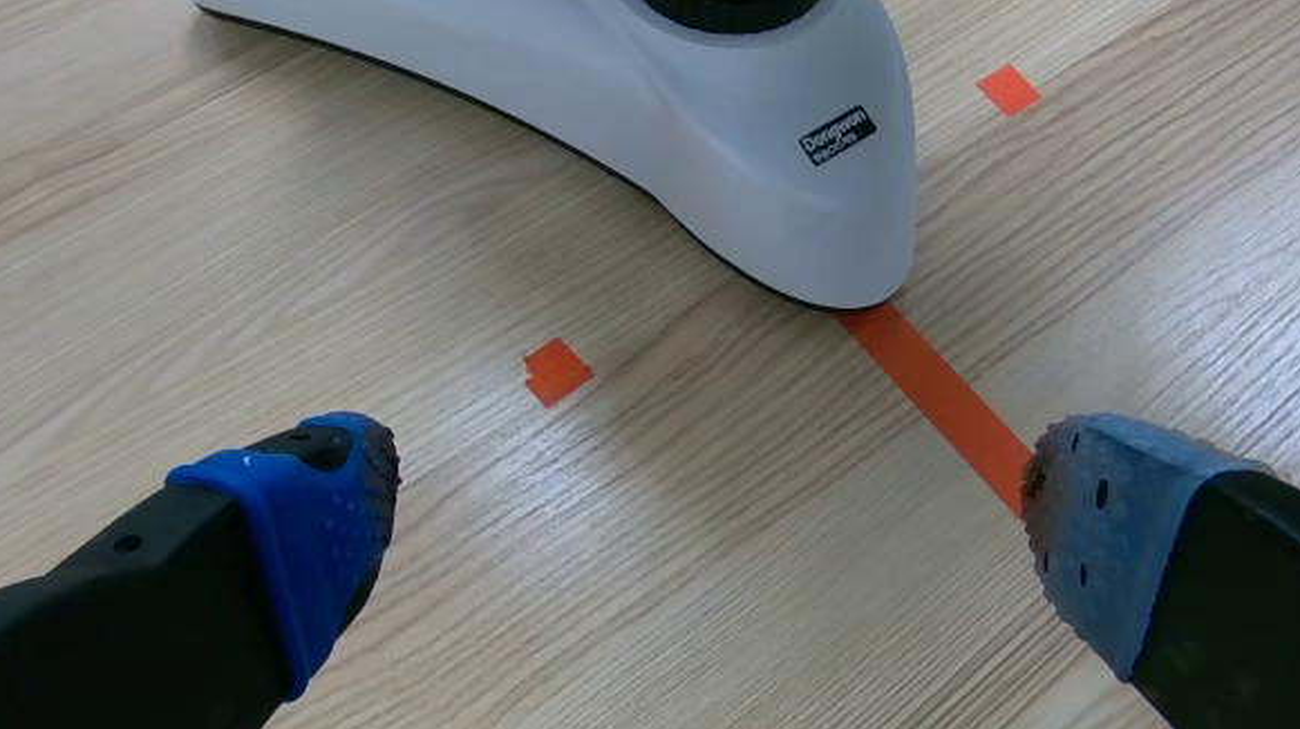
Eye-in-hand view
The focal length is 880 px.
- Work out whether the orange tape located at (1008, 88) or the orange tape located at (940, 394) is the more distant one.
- The orange tape located at (1008, 88).
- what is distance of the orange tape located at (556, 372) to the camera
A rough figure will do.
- 292 mm.
